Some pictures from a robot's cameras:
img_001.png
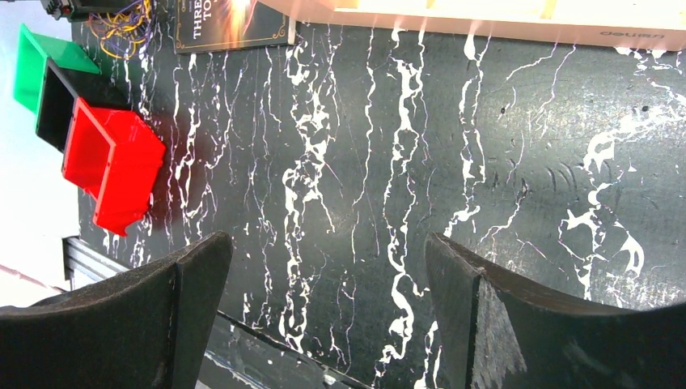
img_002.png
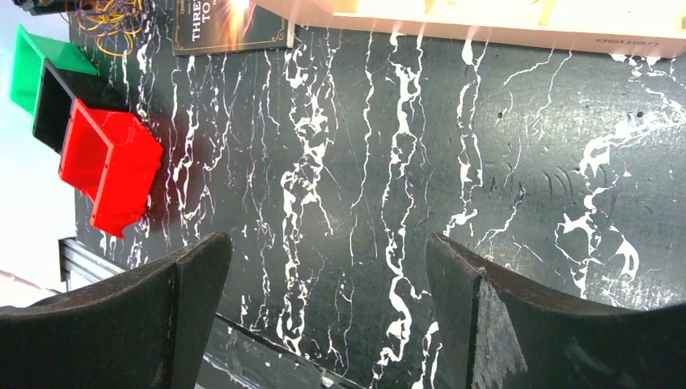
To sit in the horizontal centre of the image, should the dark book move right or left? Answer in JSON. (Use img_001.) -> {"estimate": "right"}
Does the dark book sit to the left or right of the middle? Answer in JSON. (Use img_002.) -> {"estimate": "left"}
